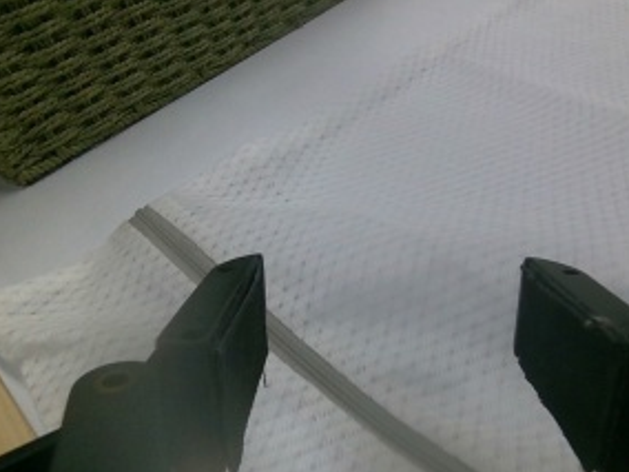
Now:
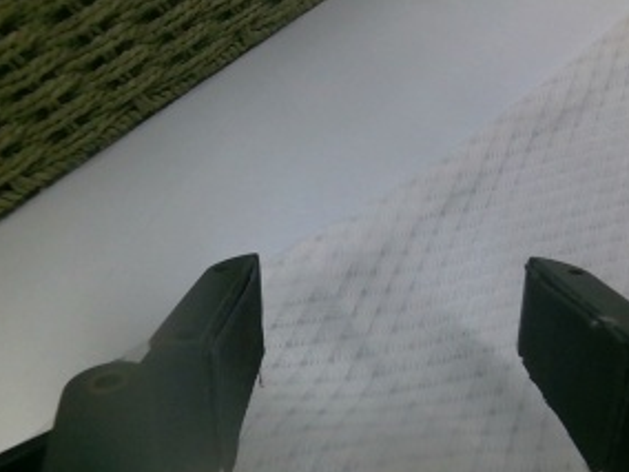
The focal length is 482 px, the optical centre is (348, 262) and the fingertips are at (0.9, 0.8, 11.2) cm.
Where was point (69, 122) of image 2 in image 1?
[95, 115]
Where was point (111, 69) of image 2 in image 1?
[123, 84]
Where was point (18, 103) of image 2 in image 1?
[68, 99]
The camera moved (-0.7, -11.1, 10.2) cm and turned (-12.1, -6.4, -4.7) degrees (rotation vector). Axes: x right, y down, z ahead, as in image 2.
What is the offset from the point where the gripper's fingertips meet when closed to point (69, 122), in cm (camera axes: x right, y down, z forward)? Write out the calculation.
Same point in image 1: (95, 115)
Lens distortion: small
Corrected for the turn = (95, 115) rotated by (12.1, 6.4, 4.7) degrees = (157, -14)
Shift in y = -14 - 122 = -136 px
Pixels from centre = -14 - 262 = -276 px
Depth = (focal length × move down - pixels from centre × move ahead) / shift = (482 × (-11.1) - (-276) × 10.2) / (-136) = (-5350.2 - (-2815.2)) / (-136) = -2535 / (-136) = 18.6 cm
Right of the camera = (x - centre x) × depth / focal length = (69 - 348) × 18.6 / 482 = -10.8 cm
Down from the camera = (y - centre y) × depth / focal length = (122 - 262) × 18.6 / 482 = -5.4 cm
Offset = (right, down, depth) - fingertips = (-10.8, -5.4, 18.6) - (0.9, 0.8, 11.2) = (-11.7, -6.2, 7.4) cm
Would the fingertips close on that exact spot? no
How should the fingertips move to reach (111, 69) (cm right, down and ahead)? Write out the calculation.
Same point in image 1: (123, 84)
Lens distortion: small
Corrected for the turn = (123, 84) rotated by (12.1, 6.4, 4.7) degrees = (185, -49)
Shift in y = -49 - 69 = -118 px
Pixels from centre = -49 - 262 = -311 px
Depth = (focal length × move down - pixels from centre × move ahead) / shift = (482 × (-11.1) - (-311) × 10.2) / (-118) = (-5350.2 - (-3172.2)) / (-118) = -2178 / (-118) = 18.5 cm
Right of the camera = (x - centre x) × depth / focal length = (111 - 348) × 18.5 / 482 = -9.1 cm
Down from the camera = (y - centre y) × depth / focal length = (69 - 262) × 18.5 / 482 = -7.4 cm
Offset = (right, down, depth) - fingertips = (-9.1, -7.4, 18.5) - (0.9, 0.8, 11.2) = (-10.0, -8.2, 7.3) cm
Would the fingertips close on that exact spot? no
